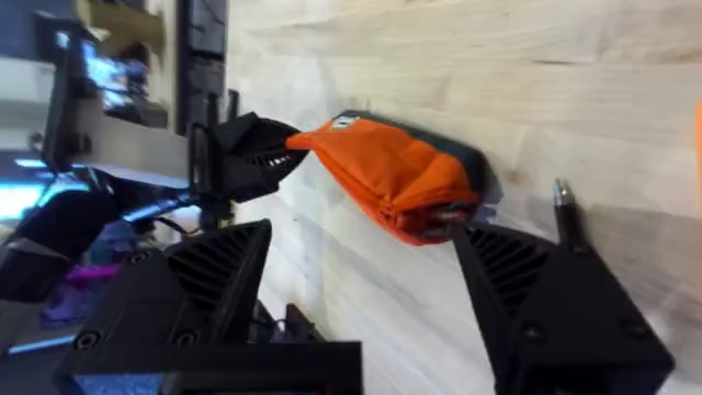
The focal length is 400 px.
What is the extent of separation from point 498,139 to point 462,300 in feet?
0.460

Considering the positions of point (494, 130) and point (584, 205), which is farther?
point (494, 130)

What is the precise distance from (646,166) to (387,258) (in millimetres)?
259

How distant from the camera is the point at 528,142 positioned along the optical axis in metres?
0.292

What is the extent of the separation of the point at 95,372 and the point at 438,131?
1.049 feet

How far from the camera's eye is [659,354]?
0.098 metres

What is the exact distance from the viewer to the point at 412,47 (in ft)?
1.290

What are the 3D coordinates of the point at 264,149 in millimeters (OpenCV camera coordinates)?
(-99, -46, 436)

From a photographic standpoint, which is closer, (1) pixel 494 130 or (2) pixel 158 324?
(2) pixel 158 324

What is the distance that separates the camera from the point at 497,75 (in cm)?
31.2

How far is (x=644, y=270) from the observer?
23.1 centimetres

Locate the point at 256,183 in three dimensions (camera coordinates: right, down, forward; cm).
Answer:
(-10.4, -0.8, 41.9)

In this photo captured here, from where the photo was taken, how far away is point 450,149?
0.340 meters

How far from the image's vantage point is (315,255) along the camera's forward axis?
57.5 cm

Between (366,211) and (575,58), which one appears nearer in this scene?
(575,58)

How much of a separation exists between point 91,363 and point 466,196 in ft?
0.838

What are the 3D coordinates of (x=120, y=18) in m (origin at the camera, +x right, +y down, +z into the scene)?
(-1.250, -0.923, 2.123)

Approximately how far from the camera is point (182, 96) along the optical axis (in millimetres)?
2122

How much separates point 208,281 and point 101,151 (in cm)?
29.3

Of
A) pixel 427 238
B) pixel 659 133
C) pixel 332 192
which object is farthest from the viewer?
pixel 332 192

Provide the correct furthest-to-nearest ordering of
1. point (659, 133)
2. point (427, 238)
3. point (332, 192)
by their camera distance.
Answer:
point (332, 192), point (427, 238), point (659, 133)

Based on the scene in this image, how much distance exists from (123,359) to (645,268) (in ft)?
0.853

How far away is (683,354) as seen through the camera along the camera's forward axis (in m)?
0.216
